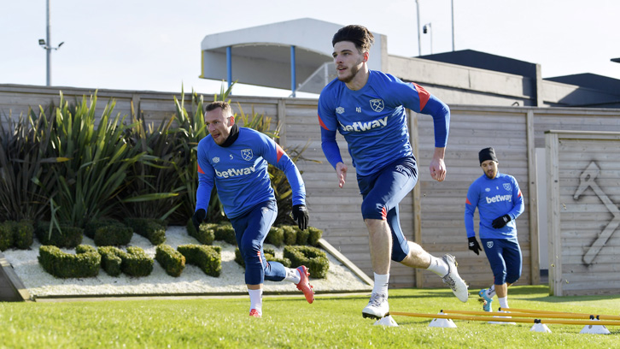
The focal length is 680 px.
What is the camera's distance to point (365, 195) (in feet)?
18.9

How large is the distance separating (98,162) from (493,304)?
657 cm

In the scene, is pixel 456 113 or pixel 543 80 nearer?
pixel 456 113

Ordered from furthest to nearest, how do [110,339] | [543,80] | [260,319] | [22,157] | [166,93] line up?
[543,80] → [166,93] → [22,157] → [260,319] → [110,339]

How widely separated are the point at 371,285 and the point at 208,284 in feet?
8.49

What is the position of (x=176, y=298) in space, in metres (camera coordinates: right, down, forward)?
(-1.79, 1.66, 9.04)

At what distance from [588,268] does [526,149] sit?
10.8ft

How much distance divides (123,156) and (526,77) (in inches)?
659

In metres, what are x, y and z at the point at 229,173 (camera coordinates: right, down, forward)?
(-0.77, -0.01, 6.49)

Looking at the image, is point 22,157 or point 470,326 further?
point 22,157

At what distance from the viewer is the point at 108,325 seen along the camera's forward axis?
383 centimetres

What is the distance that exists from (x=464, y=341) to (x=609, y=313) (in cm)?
529

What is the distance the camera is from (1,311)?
4184 millimetres

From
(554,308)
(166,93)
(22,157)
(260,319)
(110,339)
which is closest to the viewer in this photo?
(110,339)

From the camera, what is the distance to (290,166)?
6344 mm

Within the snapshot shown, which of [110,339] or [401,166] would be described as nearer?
[110,339]

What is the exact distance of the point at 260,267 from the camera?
241 inches

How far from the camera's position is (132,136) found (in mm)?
11922

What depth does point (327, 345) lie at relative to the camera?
12.7 feet

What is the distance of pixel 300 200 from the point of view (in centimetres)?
593

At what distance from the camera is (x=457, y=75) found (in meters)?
21.6

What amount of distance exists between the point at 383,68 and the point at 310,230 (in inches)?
340

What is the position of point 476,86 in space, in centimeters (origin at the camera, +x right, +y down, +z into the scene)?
(548, -287, 2219)
